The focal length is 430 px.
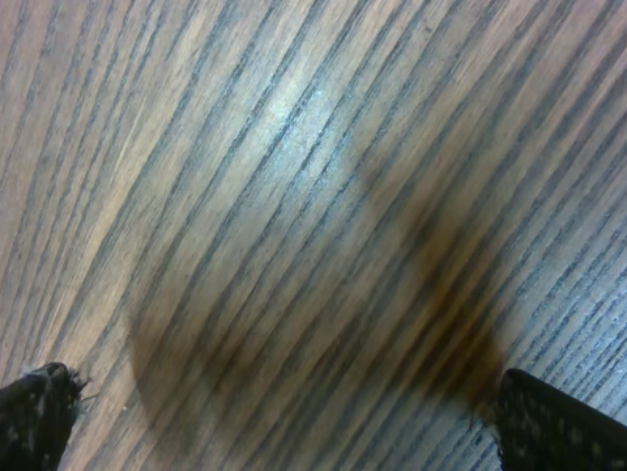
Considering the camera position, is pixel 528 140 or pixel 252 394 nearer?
pixel 528 140

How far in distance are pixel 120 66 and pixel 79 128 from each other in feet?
0.067

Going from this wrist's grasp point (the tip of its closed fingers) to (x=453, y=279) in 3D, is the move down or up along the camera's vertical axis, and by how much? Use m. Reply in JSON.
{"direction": "up", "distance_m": 0.024}

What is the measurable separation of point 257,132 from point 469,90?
49 millimetres

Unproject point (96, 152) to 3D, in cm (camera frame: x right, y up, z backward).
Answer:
(-5.8, 2.2, -11.0)

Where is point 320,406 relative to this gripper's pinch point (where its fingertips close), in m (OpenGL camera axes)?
(0.007, -0.010, -0.016)

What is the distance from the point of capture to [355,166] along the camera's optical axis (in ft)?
0.329

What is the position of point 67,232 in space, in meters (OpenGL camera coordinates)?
(-0.069, 0.001, -0.115)

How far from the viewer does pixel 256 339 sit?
0.111 metres

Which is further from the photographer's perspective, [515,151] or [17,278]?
[17,278]

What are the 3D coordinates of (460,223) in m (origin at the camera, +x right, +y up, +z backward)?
(0.034, 0.003, -0.099)

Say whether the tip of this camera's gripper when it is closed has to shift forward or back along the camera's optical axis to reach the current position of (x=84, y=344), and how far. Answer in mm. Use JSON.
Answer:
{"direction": "forward", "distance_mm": 26}

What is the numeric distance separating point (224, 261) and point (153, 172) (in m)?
0.030

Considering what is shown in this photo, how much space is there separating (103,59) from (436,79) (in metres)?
0.083

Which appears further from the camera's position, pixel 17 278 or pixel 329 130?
pixel 17 278

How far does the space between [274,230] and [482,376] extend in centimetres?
6.1

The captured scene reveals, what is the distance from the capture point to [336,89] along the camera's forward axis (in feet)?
0.323

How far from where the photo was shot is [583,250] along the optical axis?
0.314 ft

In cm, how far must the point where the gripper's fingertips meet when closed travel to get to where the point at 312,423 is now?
2.4

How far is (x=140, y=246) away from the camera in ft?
0.369

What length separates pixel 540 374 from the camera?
0.101 m

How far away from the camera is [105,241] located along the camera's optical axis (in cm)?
11.4

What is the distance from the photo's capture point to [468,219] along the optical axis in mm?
98

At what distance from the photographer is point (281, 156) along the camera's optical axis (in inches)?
4.05

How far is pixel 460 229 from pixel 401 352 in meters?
0.033
